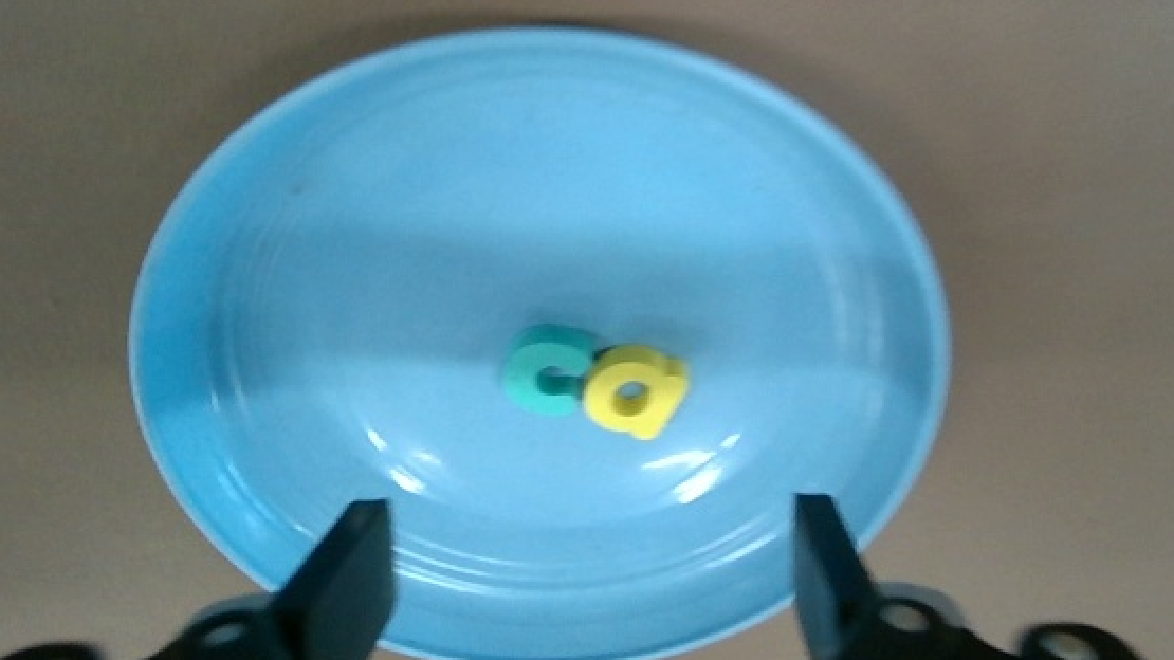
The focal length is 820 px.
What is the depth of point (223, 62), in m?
0.181
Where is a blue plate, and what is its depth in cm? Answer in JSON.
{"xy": [282, 231], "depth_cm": 19.3}
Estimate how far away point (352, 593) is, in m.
0.133
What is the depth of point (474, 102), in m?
0.181
